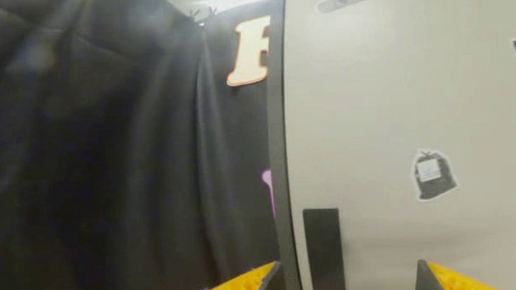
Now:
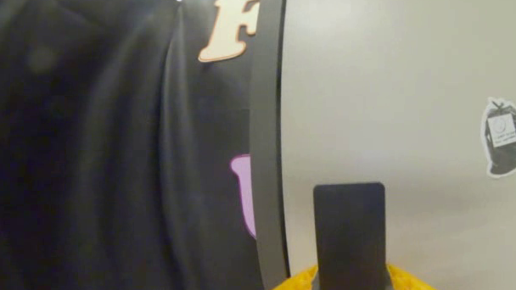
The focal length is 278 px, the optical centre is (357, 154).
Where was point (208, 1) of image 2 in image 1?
[229, 26]
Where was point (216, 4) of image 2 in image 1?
[237, 30]
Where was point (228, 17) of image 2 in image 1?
[250, 42]
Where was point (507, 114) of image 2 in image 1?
[433, 159]
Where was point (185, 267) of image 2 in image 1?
[223, 267]
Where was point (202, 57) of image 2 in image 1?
[230, 81]
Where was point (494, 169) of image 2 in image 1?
[422, 196]
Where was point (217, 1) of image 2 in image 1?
[238, 26]
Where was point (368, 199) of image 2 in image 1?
[329, 221]
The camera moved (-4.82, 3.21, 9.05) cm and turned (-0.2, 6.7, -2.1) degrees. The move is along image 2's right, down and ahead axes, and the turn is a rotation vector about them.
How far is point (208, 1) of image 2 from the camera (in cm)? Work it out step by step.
Match in image 1: (229, 26)
Lens distortion: too large to triangulate
Depth ≈ 73.9 cm
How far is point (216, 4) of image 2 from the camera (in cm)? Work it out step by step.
Match in image 1: (237, 30)
Lens distortion: too large to triangulate
Depth ≈ 72.1 cm
